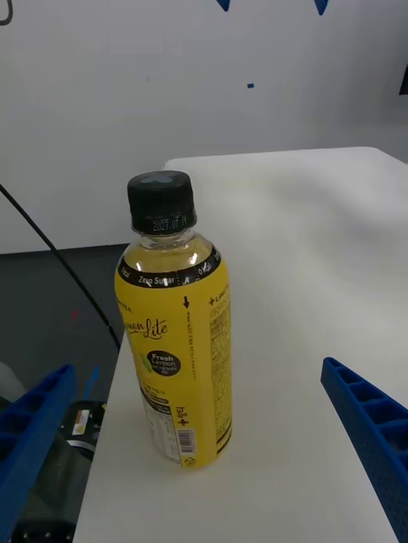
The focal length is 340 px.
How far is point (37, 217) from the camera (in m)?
1.858
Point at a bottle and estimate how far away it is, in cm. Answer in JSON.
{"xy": [174, 335], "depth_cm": 16.5}
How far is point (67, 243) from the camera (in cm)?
195.8
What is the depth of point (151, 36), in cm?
144.5
